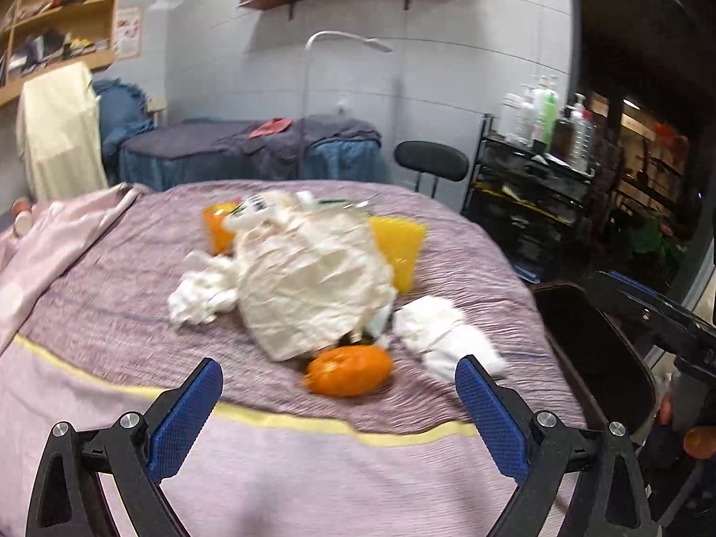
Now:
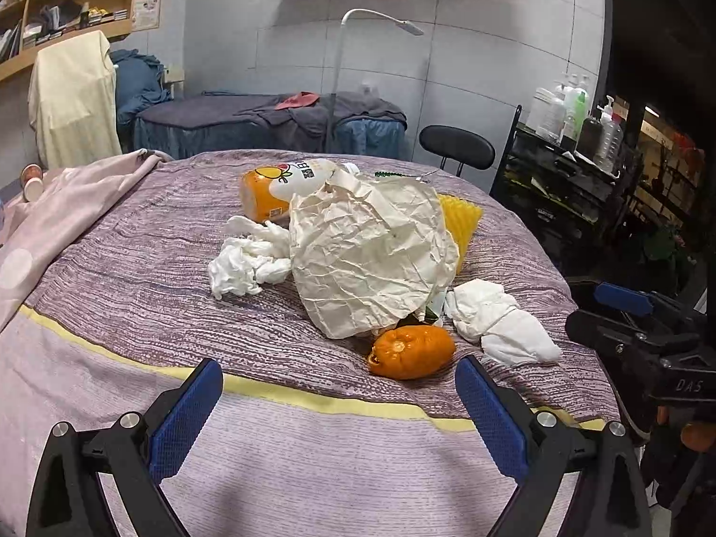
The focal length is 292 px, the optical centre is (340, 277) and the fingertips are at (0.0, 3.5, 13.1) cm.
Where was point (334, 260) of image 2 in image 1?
[272, 288]
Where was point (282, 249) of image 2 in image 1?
[231, 281]
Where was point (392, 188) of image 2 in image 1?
[324, 218]
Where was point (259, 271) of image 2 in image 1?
[211, 302]
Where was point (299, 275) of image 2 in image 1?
[243, 304]
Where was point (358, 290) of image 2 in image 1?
[295, 315]
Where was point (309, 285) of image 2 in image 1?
[252, 313]
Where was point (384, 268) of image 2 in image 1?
[318, 293]
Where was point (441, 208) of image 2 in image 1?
[373, 232]
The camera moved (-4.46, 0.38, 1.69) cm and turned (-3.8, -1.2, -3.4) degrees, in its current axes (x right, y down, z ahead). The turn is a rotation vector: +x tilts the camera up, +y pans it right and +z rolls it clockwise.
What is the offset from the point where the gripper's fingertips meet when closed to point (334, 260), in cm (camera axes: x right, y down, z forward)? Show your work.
Same point in image 1: (272, 288)
Lens distortion: small
Corrected for the turn = (272, 288) rotated by (3.8, 1.2, 3.4) degrees = (278, 265)
Shift in x = 278 - 334 = -56 px
Pixels from centre = 278 - 340 = -62 px
Depth = (focal length * move right - pixels from centre * move ahead) / shift = (292 * (-4.46) - (-62) * 1.69) / (-56) = (-1302.32 - (-104.78)) / (-56) = -1197.54 / (-56) = 21.4 cm
Right of the camera = (x - centre x) * depth / focal length = (334 - 340) * 21.4 / 292 = -0.4 cm
Down from the camera = (y - centre y) * depth / focal length = (260 - 277) * 21.4 / 292 = -1.2 cm
From the fingertips = (right, down, depth) - fingertips = (-0.4, -1.2, 21.4) - (0.0, 3.5, 13.1) = (-0.4, -4.7, 8.3) cm
Between the fingers? no
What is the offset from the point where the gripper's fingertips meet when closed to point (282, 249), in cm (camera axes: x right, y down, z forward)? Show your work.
Same point in image 1: (231, 281)
Lens distortion: too large to triangulate
Estimated depth ~ 24.1 cm
Right of the camera = (x - centre x) * depth / focal length = (282 - 340) * 24.1 / 292 = -4.8 cm
Down from the camera = (y - centre y) * depth / focal length = (249 - 277) * 24.1 / 292 = -2.3 cm
From the fingertips = (right, down, depth) - fingertips = (-4.8, -2.3, 24.1) - (0.0, 3.5, 13.1) = (-4.8, -5.8, 11.0) cm
Between the fingers? no
